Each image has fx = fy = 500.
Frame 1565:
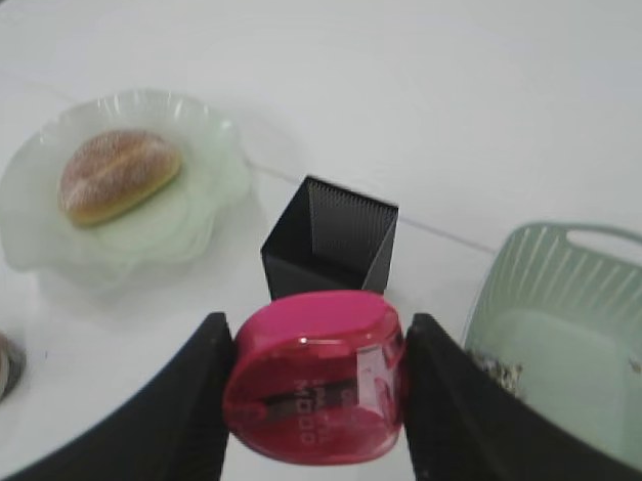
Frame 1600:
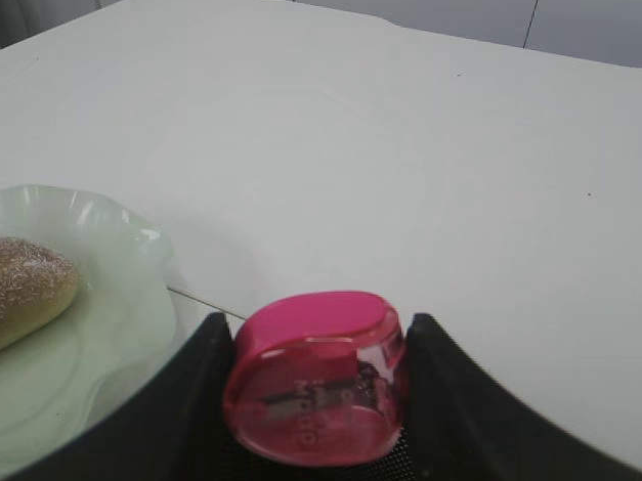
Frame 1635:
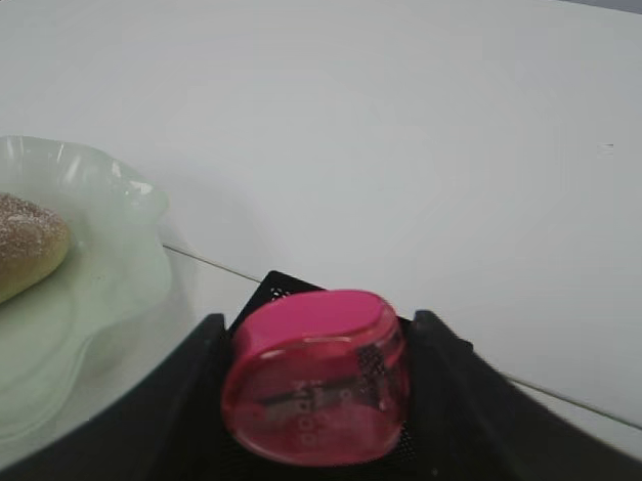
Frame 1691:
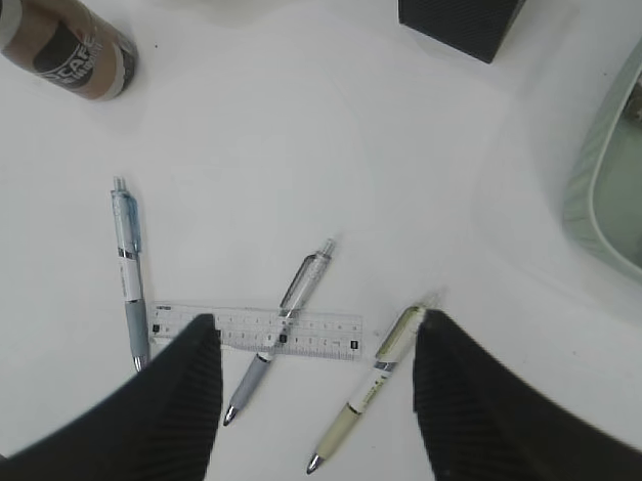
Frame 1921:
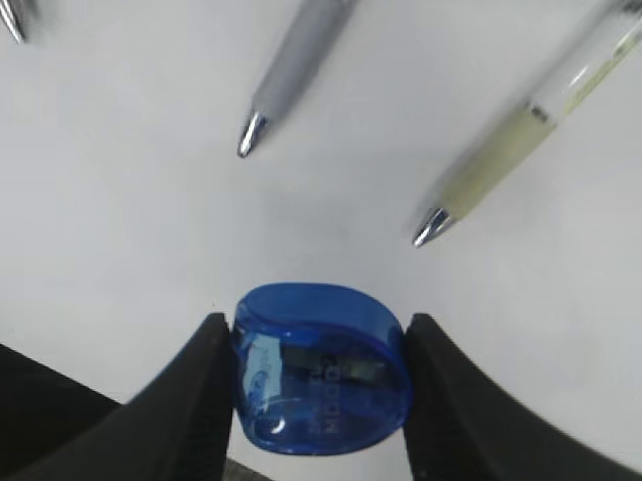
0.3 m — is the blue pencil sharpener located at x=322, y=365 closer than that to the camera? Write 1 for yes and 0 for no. 1
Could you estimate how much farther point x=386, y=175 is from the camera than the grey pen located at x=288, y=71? 0.022 m
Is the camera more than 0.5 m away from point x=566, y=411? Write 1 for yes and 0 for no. 0
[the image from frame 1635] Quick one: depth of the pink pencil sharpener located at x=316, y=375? 0.104 m
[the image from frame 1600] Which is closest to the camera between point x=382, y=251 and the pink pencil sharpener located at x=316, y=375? The pink pencil sharpener located at x=316, y=375
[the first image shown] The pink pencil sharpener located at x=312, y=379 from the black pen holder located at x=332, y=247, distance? 0.323 m
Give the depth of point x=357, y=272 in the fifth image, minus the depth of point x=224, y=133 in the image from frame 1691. -0.185 m
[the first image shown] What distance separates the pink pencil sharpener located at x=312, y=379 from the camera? 0.104 m
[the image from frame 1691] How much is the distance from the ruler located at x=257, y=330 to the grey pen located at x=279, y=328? 0.016 m
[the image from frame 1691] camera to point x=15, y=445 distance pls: 0.396 m
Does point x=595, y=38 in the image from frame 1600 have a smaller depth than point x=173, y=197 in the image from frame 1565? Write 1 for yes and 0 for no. 0
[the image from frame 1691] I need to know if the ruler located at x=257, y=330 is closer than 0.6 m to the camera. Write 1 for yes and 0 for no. 1
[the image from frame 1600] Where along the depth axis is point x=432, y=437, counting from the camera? 0.092 m
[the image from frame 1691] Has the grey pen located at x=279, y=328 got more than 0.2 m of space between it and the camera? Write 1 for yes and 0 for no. 1
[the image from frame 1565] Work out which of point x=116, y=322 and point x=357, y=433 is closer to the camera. Point x=357, y=433
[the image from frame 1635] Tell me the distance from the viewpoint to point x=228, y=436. 0.119 m
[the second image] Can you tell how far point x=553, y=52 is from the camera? 0.781 m
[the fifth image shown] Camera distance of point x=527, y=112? 0.151 m
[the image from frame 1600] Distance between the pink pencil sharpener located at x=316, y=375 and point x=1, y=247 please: 0.276 m
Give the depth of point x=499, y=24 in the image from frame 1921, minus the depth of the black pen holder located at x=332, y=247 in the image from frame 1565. -0.280 m
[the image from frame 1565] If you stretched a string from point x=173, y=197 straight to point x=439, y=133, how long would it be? 0.284 m
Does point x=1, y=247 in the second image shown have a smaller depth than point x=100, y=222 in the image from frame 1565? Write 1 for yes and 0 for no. 1
